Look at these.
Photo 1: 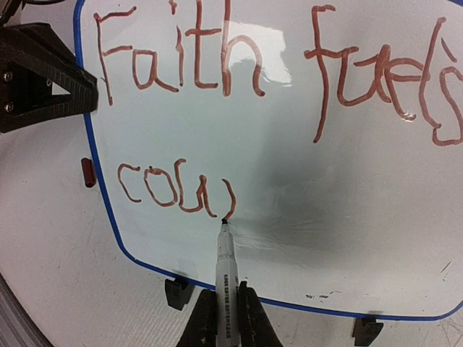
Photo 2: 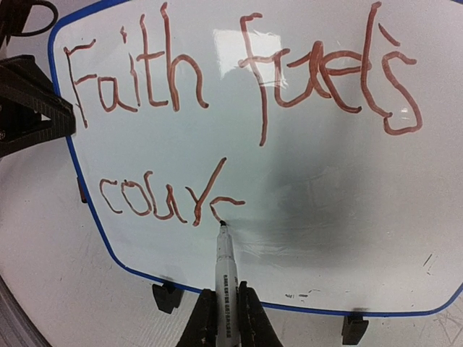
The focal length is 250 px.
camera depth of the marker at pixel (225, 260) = 4.3 inches
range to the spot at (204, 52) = 3.9 inches
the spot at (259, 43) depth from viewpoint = 3.6 inches
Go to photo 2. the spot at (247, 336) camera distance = 2.5 inches
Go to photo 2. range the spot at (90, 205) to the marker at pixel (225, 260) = 5.0 inches
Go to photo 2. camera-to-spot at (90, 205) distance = 6.9 inches
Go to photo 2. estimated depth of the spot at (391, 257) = 4.7 inches
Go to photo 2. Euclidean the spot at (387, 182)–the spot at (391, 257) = 2.1 inches
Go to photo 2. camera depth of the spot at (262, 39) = 3.5 inches
